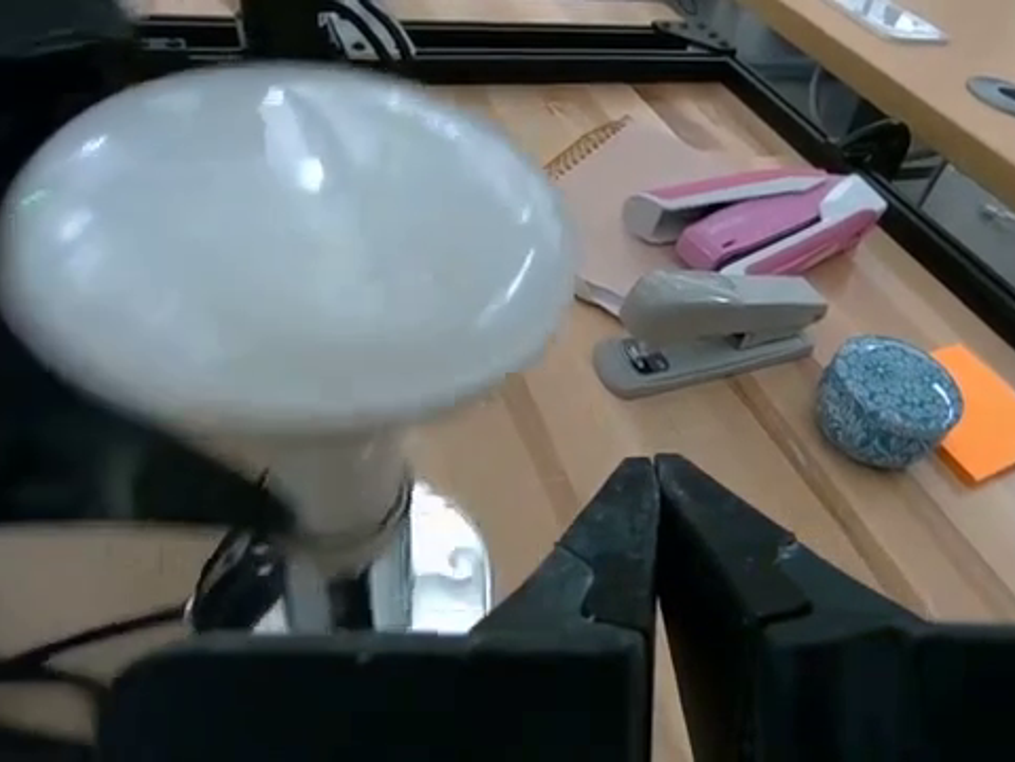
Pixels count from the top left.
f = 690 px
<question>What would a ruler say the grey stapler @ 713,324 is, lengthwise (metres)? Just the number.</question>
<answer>0.118</answer>
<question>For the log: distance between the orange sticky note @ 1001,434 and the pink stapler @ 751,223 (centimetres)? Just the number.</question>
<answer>17.2</answer>
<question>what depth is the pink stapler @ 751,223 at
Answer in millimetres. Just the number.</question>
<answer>396</answer>
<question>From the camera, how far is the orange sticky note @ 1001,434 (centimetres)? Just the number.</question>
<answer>34.9</answer>
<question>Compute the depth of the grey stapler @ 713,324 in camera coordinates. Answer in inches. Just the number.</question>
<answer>12.8</answer>
